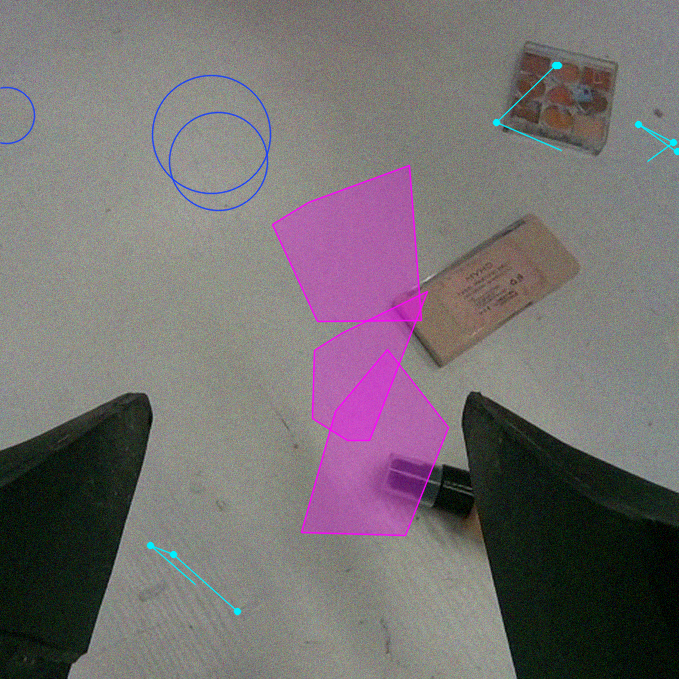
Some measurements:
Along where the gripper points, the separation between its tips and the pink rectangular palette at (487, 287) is one hundred forty-five millimetres.
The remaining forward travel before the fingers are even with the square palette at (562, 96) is two hundred eighty-two millimetres.
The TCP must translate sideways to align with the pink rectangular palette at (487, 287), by ninety-six millimetres to the right.
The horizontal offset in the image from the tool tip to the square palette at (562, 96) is one hundred sixty-one millimetres to the right.
